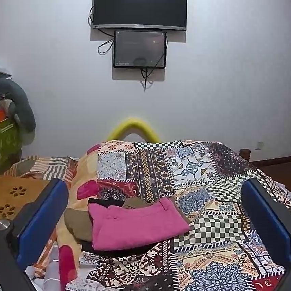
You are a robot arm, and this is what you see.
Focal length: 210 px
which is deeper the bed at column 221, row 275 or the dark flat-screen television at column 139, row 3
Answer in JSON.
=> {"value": "dark flat-screen television"}
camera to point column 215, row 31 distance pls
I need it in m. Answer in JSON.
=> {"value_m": 1.50}
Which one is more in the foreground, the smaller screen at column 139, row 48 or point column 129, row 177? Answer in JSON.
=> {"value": "point column 129, row 177"}
